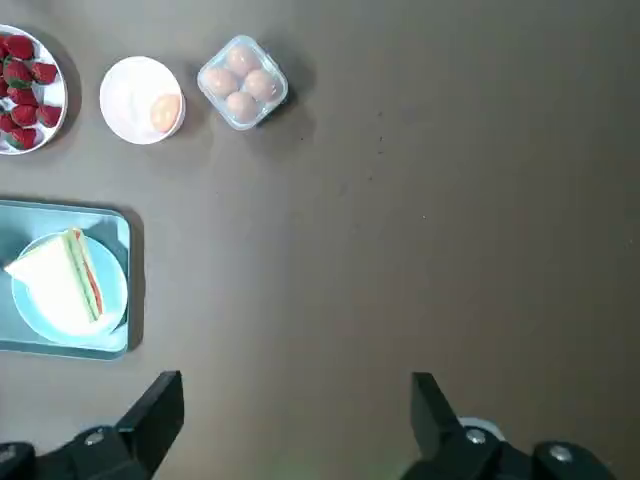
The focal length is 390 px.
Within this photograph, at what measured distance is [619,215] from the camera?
0.584 metres

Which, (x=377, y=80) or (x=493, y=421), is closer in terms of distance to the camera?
(x=377, y=80)

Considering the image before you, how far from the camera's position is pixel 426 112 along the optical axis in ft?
1.878

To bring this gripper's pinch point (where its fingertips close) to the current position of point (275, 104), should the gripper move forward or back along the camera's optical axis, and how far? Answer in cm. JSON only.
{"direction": "forward", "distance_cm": 39.1}

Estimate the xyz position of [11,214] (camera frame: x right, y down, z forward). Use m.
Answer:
(-0.494, -0.044, 0.613)

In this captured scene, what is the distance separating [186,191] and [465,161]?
0.430 meters

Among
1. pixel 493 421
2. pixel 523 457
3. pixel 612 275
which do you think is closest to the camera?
pixel 523 457

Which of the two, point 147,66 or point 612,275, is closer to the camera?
point 147,66

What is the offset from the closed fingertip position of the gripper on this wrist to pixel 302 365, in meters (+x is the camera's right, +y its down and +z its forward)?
(-0.023, 0.150, 0.483)

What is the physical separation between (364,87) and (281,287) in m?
0.331

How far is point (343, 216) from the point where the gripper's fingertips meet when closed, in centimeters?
45.6

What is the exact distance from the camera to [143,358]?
0.647m

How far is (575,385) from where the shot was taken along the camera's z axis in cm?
62.7

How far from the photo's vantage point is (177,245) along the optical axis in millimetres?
616

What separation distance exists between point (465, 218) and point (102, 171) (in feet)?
1.868

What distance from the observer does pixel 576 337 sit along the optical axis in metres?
0.615

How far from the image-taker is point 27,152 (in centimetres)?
58.0

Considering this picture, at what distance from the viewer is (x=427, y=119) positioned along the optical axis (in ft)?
1.883

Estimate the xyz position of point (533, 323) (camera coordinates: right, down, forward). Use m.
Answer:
(0.339, 0.131, 0.614)

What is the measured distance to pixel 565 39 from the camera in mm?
551

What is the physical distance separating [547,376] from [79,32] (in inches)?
35.62

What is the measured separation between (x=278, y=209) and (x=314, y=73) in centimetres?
20.9

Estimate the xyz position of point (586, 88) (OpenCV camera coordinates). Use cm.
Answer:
(38.6, -22.3, 55.9)

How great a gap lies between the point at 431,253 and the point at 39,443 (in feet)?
2.457

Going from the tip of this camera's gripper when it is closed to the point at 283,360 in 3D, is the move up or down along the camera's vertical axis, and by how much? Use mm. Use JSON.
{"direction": "down", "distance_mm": 141}

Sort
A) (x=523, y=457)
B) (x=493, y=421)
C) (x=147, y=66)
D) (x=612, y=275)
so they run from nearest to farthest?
(x=523, y=457) → (x=147, y=66) → (x=612, y=275) → (x=493, y=421)

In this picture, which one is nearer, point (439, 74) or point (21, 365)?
point (439, 74)
